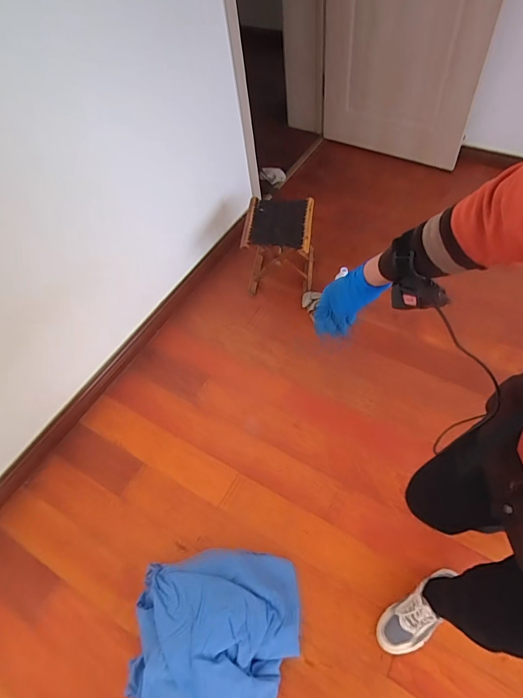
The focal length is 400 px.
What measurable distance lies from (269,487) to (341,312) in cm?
85.9

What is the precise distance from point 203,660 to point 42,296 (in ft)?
3.982

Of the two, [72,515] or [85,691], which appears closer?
[85,691]

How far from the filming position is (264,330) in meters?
1.734

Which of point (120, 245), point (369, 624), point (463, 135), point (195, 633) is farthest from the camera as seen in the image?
point (463, 135)

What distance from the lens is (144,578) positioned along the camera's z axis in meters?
1.258

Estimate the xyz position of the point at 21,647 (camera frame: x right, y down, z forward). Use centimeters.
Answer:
(-68.3, 85.2, 122.9)

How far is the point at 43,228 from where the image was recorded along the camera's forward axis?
4.303 ft

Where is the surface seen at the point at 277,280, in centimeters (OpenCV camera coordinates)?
(8.0, -32.0, 186.4)

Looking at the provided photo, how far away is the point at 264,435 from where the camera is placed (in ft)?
4.694

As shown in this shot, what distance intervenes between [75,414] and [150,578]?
2.087 feet

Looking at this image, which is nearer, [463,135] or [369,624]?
[369,624]

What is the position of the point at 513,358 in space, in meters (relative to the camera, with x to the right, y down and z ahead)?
(0.957, 0.036, 1.475)

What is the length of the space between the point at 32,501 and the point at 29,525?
2.97 inches

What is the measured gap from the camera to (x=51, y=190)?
1.226 m

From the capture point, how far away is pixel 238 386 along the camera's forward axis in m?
1.540

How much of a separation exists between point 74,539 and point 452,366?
147.2 cm

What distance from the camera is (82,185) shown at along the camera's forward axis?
4.203 ft

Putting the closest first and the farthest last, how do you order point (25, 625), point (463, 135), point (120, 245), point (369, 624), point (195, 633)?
point (195, 633) < point (369, 624) < point (25, 625) < point (120, 245) < point (463, 135)

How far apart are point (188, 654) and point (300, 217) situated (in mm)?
1474

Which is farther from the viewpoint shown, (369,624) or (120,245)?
(120,245)

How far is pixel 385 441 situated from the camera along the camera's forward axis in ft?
4.559

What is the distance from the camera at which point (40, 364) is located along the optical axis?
1527 mm
